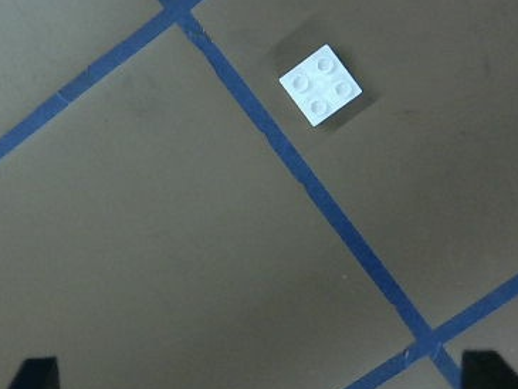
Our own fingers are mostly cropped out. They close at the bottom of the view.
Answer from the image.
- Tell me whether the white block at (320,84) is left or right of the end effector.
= right
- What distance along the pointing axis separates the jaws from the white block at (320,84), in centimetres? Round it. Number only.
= 19
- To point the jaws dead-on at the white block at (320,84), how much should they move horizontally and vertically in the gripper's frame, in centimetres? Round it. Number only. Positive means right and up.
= (5, 6)
